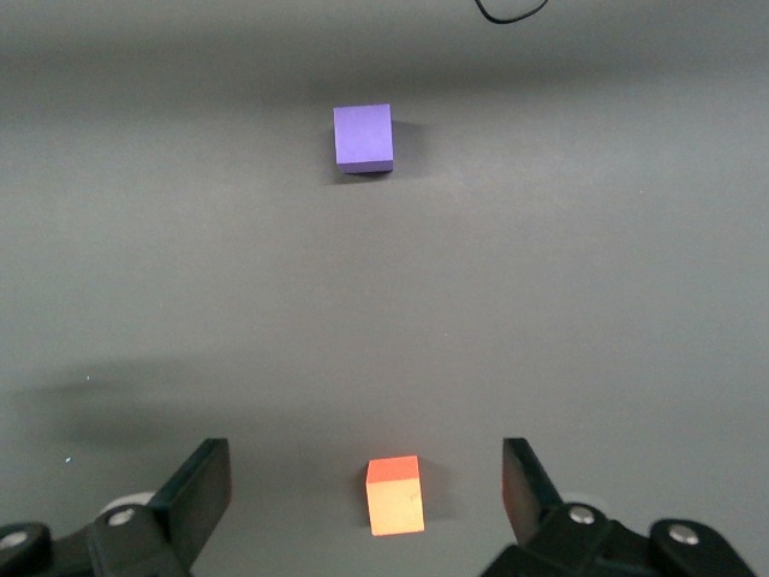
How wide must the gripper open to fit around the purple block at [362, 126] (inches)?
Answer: about 2.4 inches
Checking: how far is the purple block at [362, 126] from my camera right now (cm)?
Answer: about 50.4 centimeters
